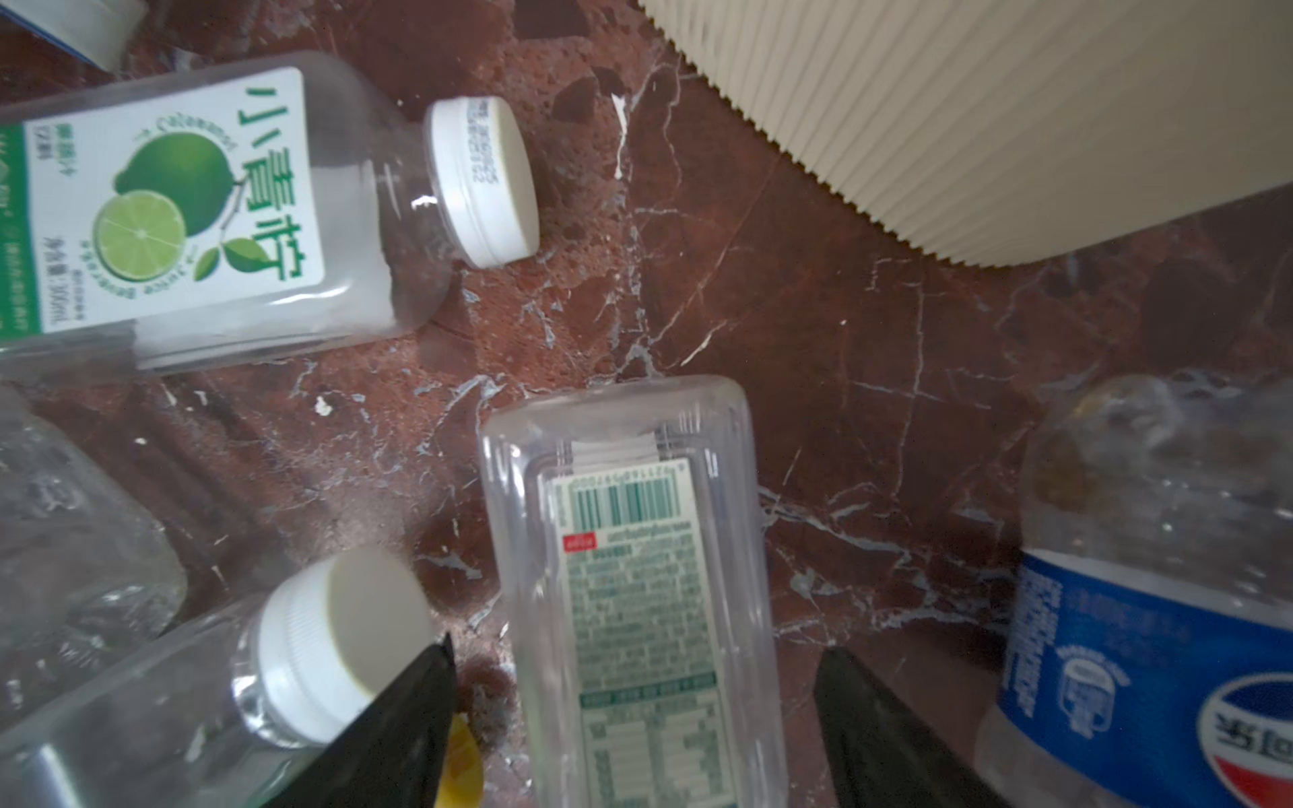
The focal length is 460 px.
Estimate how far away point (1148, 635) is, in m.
0.098
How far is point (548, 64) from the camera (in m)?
0.155
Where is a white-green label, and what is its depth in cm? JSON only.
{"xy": [653, 714], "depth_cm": 8.7}
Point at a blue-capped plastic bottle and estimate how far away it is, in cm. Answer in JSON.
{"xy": [1142, 711], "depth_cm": 9.7}
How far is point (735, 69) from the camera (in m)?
0.140
